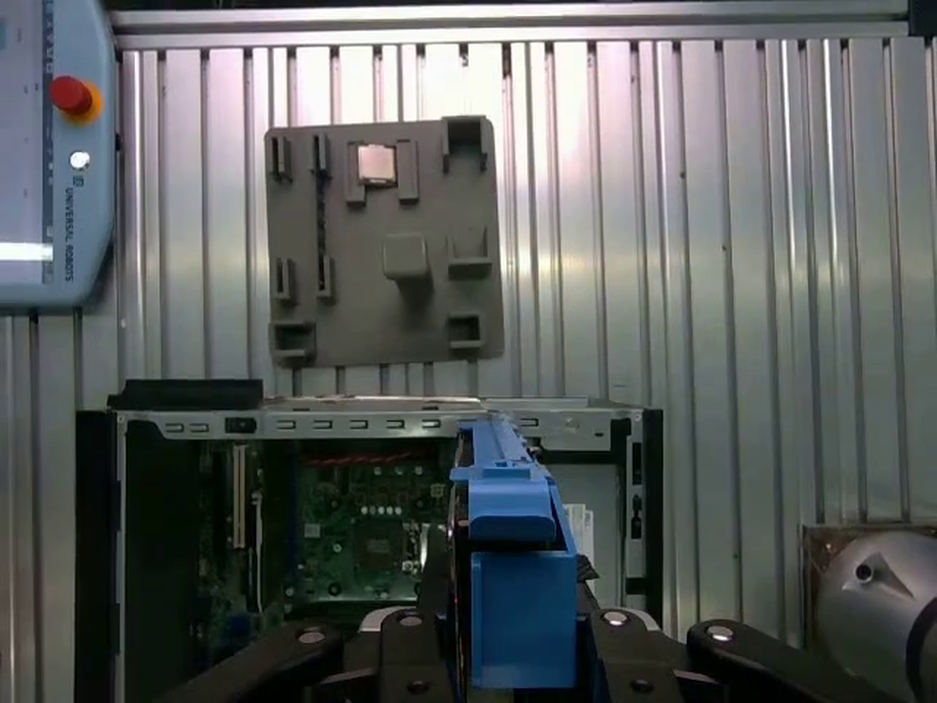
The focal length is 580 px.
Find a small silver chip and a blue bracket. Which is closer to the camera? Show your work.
Small silver chip: at (375, 157), depth: about 51.6 cm
Blue bracket: at (524, 582), depth: about 11.7 cm
Depths: 11.7 < 51.6
Closer to the camera: blue bracket
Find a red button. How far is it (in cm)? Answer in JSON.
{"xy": [69, 94], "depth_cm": 47.6}
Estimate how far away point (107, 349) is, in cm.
52.6
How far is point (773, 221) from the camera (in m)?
0.540
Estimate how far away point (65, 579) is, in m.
0.521
